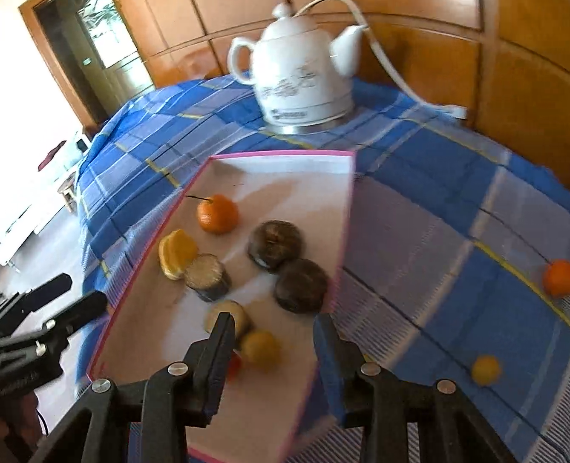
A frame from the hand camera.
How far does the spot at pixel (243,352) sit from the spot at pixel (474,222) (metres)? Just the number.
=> 0.24
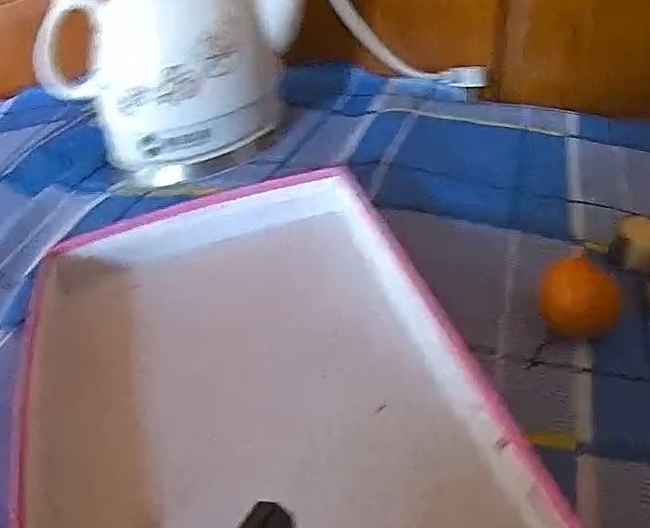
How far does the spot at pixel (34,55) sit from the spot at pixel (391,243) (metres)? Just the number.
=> 0.62
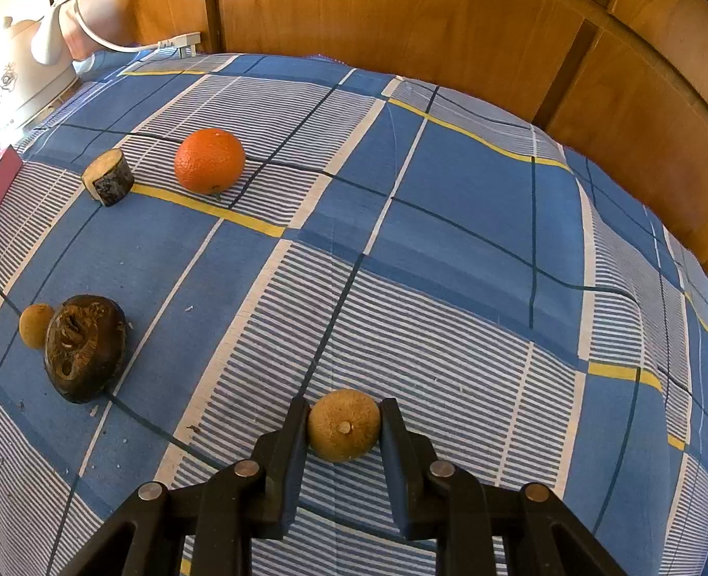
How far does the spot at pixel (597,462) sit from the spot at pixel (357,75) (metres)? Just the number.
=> 0.33
